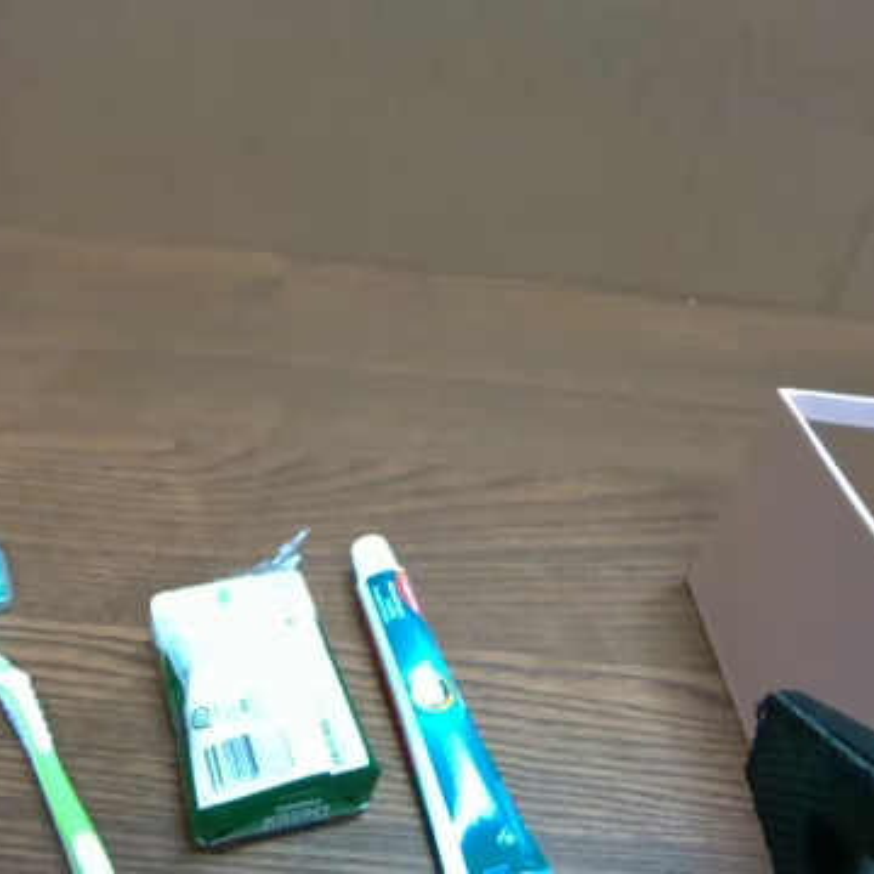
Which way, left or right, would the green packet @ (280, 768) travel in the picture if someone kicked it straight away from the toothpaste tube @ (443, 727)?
left
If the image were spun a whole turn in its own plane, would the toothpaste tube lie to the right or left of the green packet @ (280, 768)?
right
